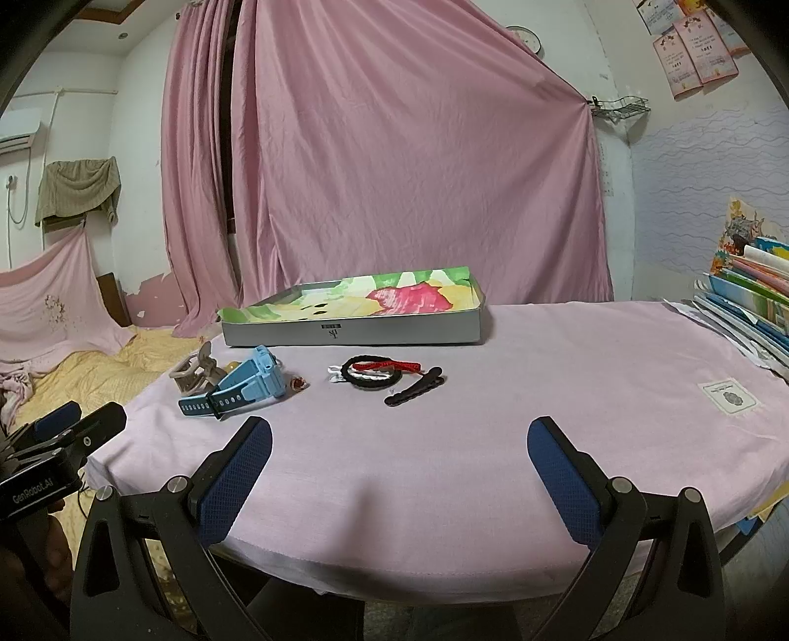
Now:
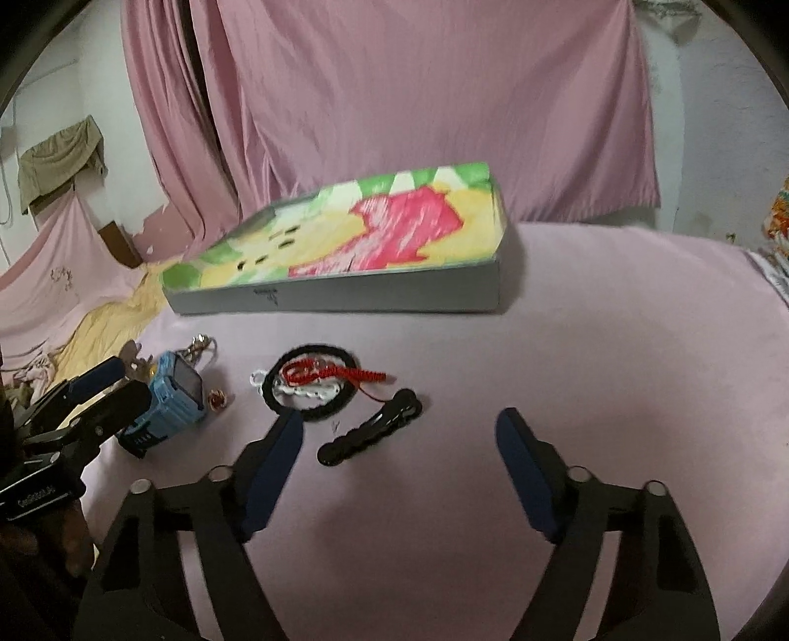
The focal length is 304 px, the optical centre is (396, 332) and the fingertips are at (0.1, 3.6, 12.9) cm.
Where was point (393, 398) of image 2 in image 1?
[428, 372]
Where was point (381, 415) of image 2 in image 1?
[422, 381]
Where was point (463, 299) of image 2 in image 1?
[458, 334]
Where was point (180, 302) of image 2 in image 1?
[239, 333]
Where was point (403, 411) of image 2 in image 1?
[435, 380]
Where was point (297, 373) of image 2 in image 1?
[362, 365]
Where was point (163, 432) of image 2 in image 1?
[253, 396]
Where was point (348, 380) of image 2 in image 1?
[397, 369]
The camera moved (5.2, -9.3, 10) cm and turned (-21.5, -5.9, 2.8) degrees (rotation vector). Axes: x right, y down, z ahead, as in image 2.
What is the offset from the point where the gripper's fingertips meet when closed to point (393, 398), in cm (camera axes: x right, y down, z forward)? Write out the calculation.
Match in image 1: (428, 372)
Lens distortion: small
With the camera's turn undone = (428, 372) rotated by (21.5, 5.9, -2.8) degrees = (461, 253)
Parallax in y = 253 - 398 = -145 px
Pixels from centre = 253 - 332 = -79 px
Depth = (focal length × move down - pixels from centre × move ahead) / parallax = (304 × (-9.3) - (-79) × 10) / (-145) = (-2827.2 - (-790)) / (-145) = -2037.2 / (-145) = 14.0 cm
Right of the camera = (x - centre x) × depth / focal length = (393 - 396) × 14.0 / 304 = -0.1 cm
Down from the camera = (y - centre y) × depth / focal length = (398 - 332) × 14.0 / 304 = 3.0 cm
Offset = (right, down, depth) - fingertips = (-0.1, 3.0, 14.0) - (0.1, 3.6, 12.9) = (-0.2, -0.6, 1.1) cm
Would closing now pinch that exact spot? maybe
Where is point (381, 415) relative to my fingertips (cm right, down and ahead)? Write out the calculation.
Match in image 1: (422, 381)
Lens distortion: small
With the camera's turn undone = (422, 381) rotated by (21.5, 5.9, -2.8) degrees = (454, 263)
Parallax in y = 263 - 415 = -152 px
Pixels from centre = 263 - 332 = -69 px
Depth = (focal length × move down - pixels from centre × move ahead) / parallax = (304 × (-9.3) - (-69) × 10) / (-152) = (-2827.2 - (-690)) / (-152) = -2137.2 / (-152) = 14.1 cm
Right of the camera = (x - centre x) × depth / focal length = (381 - 396) × 14.1 / 304 = -0.7 cm
Down from the camera = (y - centre y) × depth / focal length = (415 - 332) × 14.1 / 304 = 3.8 cm
Offset = (right, down, depth) - fingertips = (-0.7, 3.8, 14.1) - (0.1, 3.6, 12.9) = (-0.8, 0.2, 1.2) cm
Would closing now pinch that exact spot? maybe
